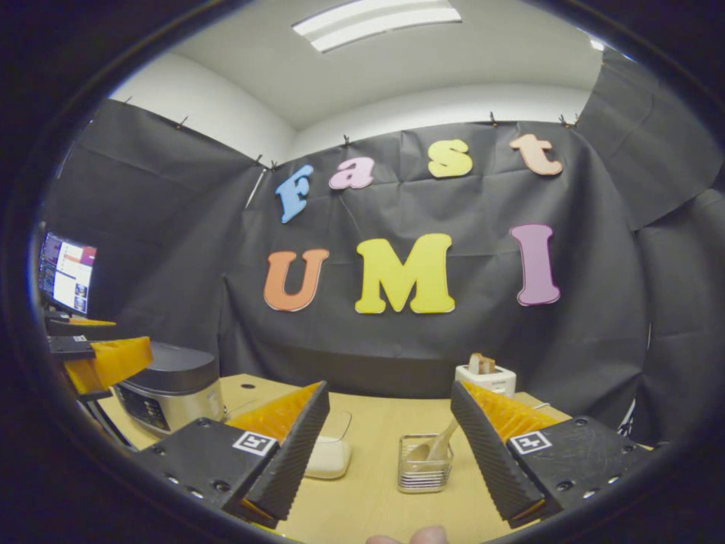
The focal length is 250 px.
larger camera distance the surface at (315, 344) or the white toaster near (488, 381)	The surface at (315, 344)
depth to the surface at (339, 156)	1313 mm
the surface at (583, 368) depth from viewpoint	497 mm
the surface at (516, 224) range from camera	724 mm
